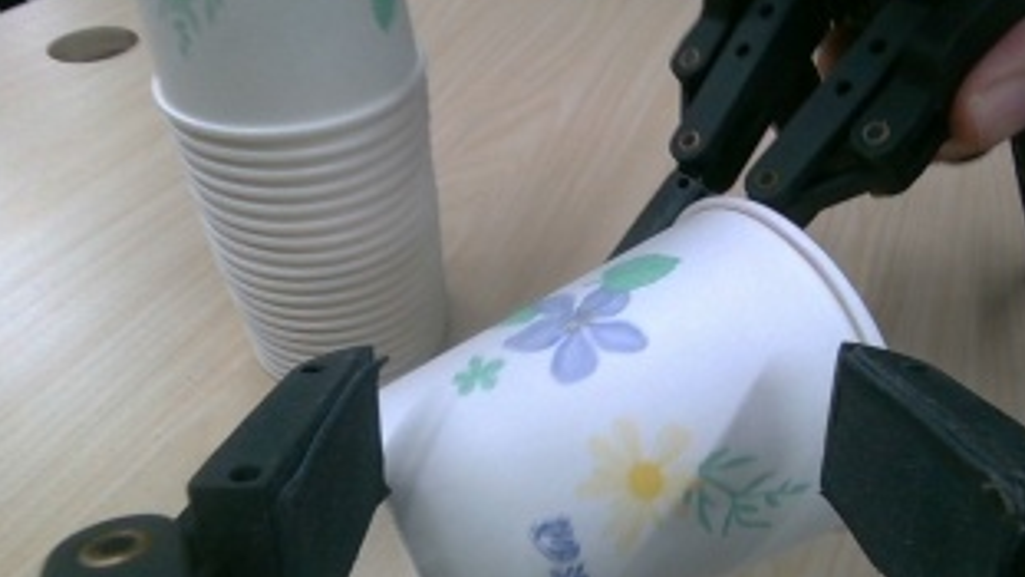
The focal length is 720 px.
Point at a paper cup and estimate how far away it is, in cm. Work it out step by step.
Pixel: (604, 440)
Opposite edges: (399, 528), (869, 319)
Size in the image = √((869 − 399)² + (528 − 319)²) = 514 px
Actual size ≈ 7.1 cm
Depth = focal length × actual size / size in the image = 720 × 7.1 / 514 = 9.9 cm
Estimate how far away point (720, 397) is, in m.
0.098
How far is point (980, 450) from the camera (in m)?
0.067
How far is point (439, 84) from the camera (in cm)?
40.3
